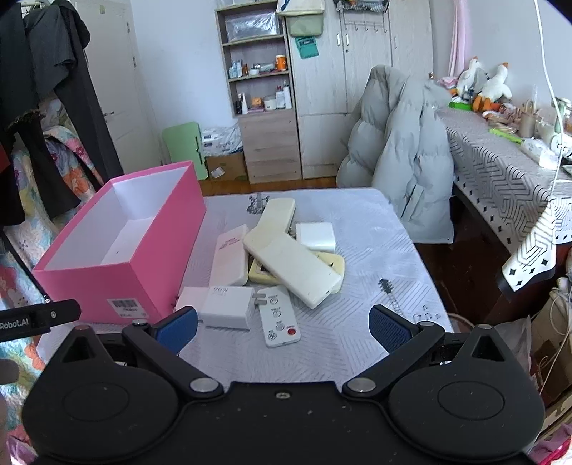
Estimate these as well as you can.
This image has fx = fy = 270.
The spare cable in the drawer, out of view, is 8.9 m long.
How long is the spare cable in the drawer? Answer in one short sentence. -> The spare cable is 8.9 m long.
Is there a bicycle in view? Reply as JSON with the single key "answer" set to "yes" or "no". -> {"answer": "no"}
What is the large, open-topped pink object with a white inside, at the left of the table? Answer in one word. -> Box
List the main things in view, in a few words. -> Pink box, white objects, table, puffy coat, shelves, black gripper
When you look at this photo, can you tell me which of the two, the grey puffer jacket at pixel <400, 157> or the white square block at pixel <316, 236>, is positioned farther away from the camera that took it? -> The grey puffer jacket.
If I'm looking through this camera, how far away is the red button at pixel <291, 332>? -> Roughly 282 mm.
